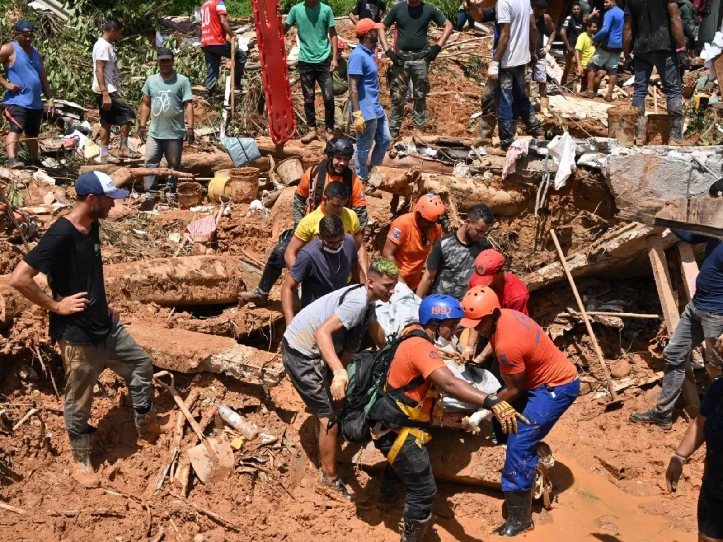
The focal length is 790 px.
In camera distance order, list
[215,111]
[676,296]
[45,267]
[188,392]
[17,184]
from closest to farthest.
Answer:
[45,267] → [188,392] → [676,296] → [17,184] → [215,111]

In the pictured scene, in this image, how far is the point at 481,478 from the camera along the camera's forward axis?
20.1 feet

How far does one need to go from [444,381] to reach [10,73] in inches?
303

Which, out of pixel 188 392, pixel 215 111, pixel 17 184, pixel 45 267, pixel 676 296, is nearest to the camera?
pixel 45 267

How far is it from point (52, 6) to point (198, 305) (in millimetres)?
8958

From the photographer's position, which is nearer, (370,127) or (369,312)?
(369,312)

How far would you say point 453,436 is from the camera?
253 inches

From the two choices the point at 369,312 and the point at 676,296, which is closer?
the point at 369,312

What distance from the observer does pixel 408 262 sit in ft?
23.8

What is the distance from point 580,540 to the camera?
231 inches

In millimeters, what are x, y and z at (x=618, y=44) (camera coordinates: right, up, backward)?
(4612, 4061, -14049)

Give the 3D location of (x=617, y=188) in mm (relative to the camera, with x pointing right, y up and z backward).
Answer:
(2654, 860, -8126)

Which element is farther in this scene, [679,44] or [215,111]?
[215,111]

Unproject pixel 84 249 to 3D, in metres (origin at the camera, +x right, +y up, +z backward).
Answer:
(-1.89, 0.15, -5.39)

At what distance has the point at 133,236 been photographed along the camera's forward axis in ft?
29.1

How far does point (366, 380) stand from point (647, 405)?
359 centimetres

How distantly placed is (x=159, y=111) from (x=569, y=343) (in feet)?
18.5

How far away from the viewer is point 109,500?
18.9ft

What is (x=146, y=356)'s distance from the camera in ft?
19.6

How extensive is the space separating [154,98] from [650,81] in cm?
990

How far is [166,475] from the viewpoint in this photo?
6.04m

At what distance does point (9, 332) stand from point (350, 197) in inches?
123

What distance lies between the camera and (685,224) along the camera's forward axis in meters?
4.54
